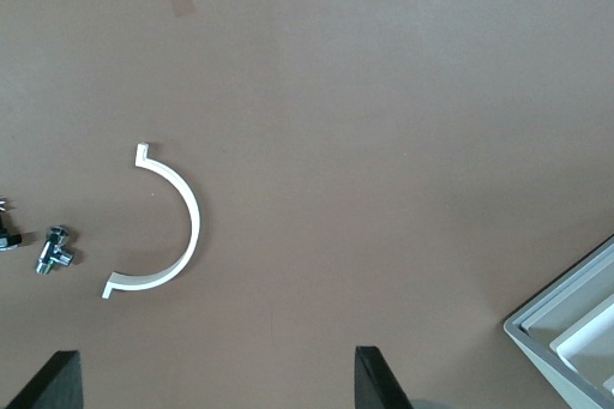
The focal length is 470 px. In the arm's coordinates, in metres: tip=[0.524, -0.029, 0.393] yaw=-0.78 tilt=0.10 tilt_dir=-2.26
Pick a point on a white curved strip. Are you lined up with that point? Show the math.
White curved strip: at (119, 281)
Where the gripper would land: (237, 173)
Gap right in the picture ≈ -0.148 m
Gap up in the picture ≈ -0.128 m
Picture right, in the arm's axes = (cos(yaw), sin(yaw)) = (cos(-0.78), sin(-0.78)) = (0.711, -0.703)
Picture up, in the arm's axes = (-sin(yaw), cos(yaw)) = (0.703, 0.711)
Move = gap right × picture right + gap up × picture up = -0.148 × (0.711, -0.703) + (-0.128) × (0.703, 0.711) = (-0.195, 0.013) m
Goal = tip + move = (0.524, -0.029) + (-0.195, 0.013) = (0.329, -0.016) m
Distance to move = √((-0.195)² + 0.013²) = 0.195 m
Lined up (within 0.02 m)? 0.195 ≥ 0.02, so no
